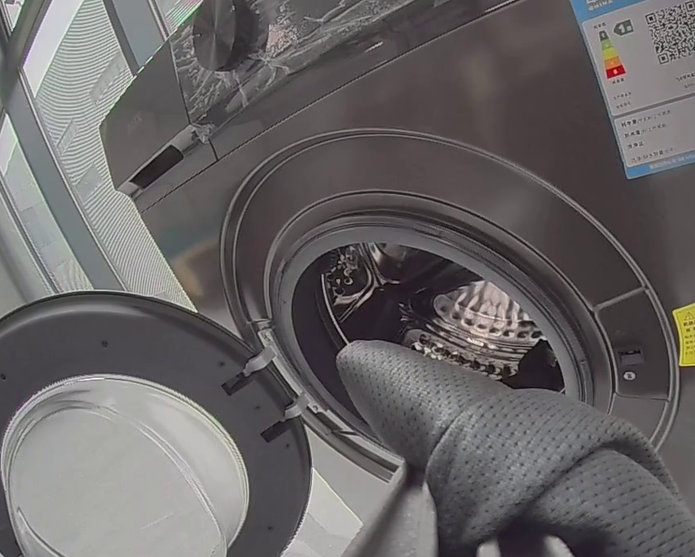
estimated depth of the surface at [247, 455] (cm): 50
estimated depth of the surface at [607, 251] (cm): 23
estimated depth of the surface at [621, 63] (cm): 17
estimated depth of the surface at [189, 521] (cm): 47
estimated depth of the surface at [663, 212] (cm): 19
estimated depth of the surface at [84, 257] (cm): 257
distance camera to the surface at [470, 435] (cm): 7
